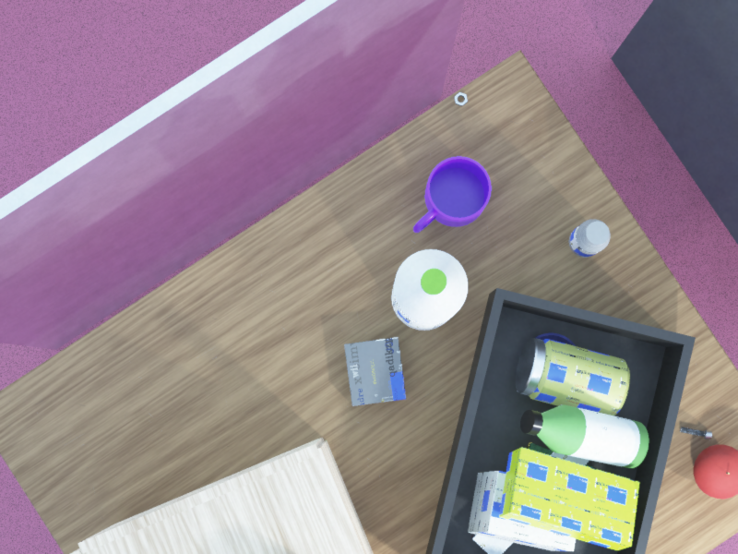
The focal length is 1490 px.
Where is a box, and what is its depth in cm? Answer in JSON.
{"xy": [569, 499], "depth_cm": 185.4}
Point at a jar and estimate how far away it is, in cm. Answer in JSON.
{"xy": [572, 377], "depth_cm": 189.7}
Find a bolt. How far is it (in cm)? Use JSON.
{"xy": [696, 432], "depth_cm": 199.6}
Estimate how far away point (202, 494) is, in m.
1.747
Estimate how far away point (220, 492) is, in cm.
174.7
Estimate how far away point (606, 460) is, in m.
1.897
